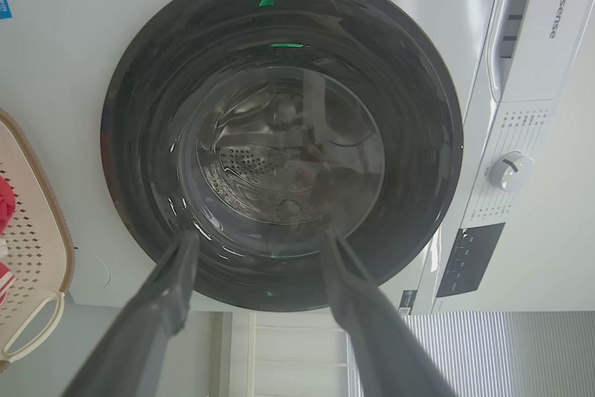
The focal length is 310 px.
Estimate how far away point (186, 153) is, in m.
0.468
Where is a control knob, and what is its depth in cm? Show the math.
Location: (509, 171)
Endpoints: (502, 190), (518, 151)
Size in the image = sqrt((518 - 502)**2 + (190 - 151)**2) = 42 px
Physical size ~ 5.7 cm
Depth = focal length * physical size / size in the image = 310 * 5.7 / 42 = 42.1 cm
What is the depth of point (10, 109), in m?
0.440
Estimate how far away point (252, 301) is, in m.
0.542
